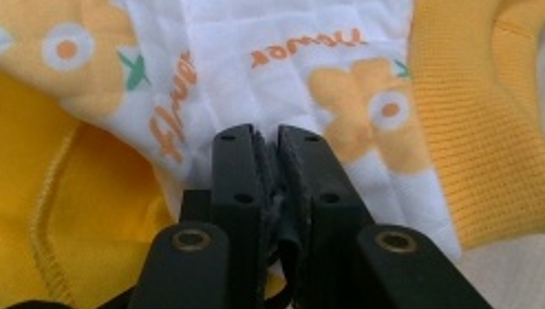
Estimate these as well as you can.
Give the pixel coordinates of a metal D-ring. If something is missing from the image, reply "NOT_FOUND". NOT_FOUND
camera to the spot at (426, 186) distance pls About 9.3 cm.
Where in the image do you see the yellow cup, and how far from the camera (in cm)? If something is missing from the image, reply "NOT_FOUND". NOT_FOUND
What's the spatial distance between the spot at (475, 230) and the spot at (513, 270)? About 4.4 cm.
